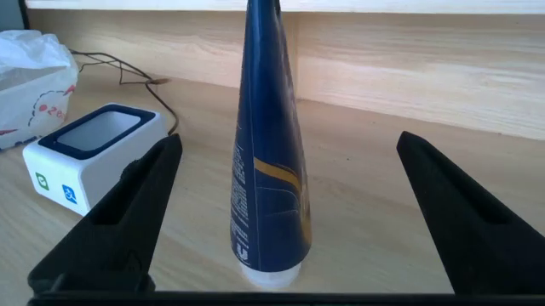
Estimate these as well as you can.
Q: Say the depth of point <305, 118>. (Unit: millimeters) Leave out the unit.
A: 452
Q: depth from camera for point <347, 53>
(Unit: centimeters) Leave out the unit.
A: 45.5
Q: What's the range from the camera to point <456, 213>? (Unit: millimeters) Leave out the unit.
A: 84
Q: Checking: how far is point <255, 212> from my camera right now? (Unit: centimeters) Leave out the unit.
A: 14.4
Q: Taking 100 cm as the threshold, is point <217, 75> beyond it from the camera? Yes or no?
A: No
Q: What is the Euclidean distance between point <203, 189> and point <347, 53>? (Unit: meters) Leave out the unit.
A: 0.326
